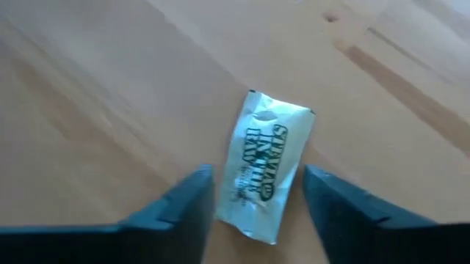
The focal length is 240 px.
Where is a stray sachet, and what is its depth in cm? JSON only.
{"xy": [275, 124], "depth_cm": 9.1}
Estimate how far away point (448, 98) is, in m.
0.09
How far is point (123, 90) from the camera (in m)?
0.10
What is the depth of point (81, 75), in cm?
9.5
